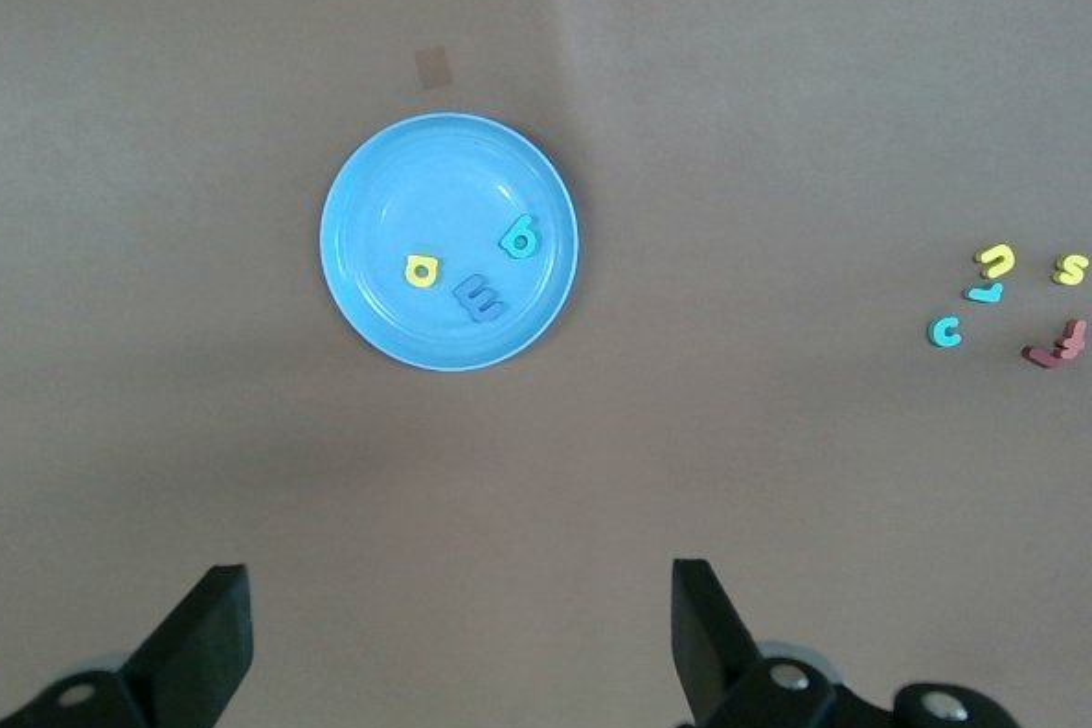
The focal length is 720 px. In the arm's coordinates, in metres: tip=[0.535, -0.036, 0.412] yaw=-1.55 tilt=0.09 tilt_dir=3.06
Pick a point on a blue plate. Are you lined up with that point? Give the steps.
Blue plate: pixel (449, 228)
Going straight down, the gripper lands at: (501, 293)
Gap right in the image ~ -0.041 m
Gap up in the image ~ 0.052 m
Image right, in the arm's axes = (cos(yaw), sin(yaw)) = (cos(-1.55), sin(-1.55)) = (0.021, -1.000)
Image up, in the arm's axes = (-sin(yaw), cos(yaw)) = (1.000, 0.021)
Move = gap right * image right + gap up * image up = -0.041 * (0.021, -1.000) + 0.052 * (1.000, 0.021) = (0.051, 0.042) m
New position = tip + move = (0.535, -0.036) + (0.051, 0.042) = (0.586, 0.006) m
Distance to move = sqrt(0.051**2 + 0.042**2) = 0.066 m
Lined up (within 0.02 m)? 0.066 >= 0.02, so no
